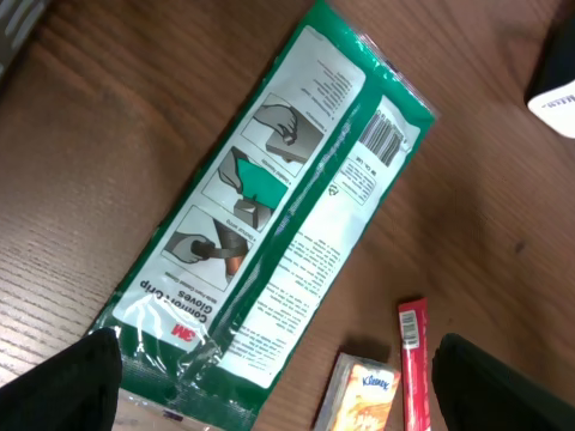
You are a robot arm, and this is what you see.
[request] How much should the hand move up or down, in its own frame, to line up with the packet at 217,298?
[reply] Down 96 millimetres.
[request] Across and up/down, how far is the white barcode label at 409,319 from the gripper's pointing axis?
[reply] Right 113 millimetres / down 158 millimetres.
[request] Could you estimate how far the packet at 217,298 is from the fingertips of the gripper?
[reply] Approximately 178 millimetres.
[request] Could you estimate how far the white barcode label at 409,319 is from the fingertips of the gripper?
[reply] Approximately 275 millimetres.
